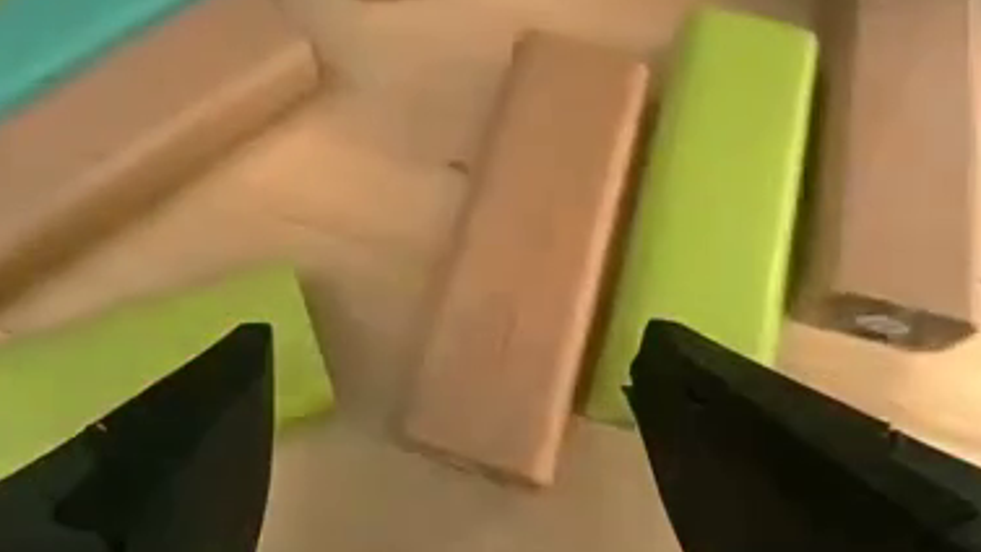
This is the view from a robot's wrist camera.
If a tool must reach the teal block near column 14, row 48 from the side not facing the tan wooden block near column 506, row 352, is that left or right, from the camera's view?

left

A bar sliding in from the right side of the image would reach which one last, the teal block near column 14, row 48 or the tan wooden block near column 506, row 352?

the teal block

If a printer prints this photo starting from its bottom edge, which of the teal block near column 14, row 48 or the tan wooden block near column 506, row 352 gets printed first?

the tan wooden block

